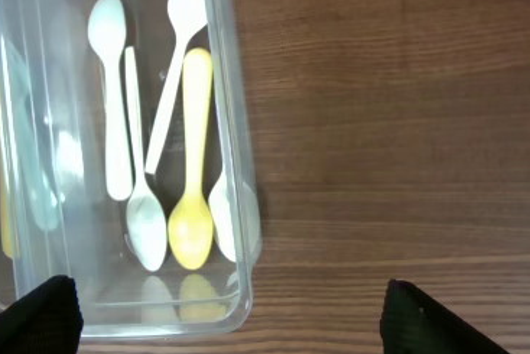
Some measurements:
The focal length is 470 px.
how far till the fingertips are even with the white spoon @ (107,28)
Use inches. Tell me briefly.
Looks like 11.4 in.
Guess how far the yellow spoon @ (191,230) is from the lens. Use inches. Tell me briefly.
Roughly 13.2 in from the viewpoint.
How far do the fingertips need to slide left or right to match up with the white spoon @ (107,28) (inches)? Tell me briefly.
Around 3.8 in to the left.
Which way should the end effector shift to line up with the yellow spoon @ (191,230), left or right? Tell me briefly.
Should be left.
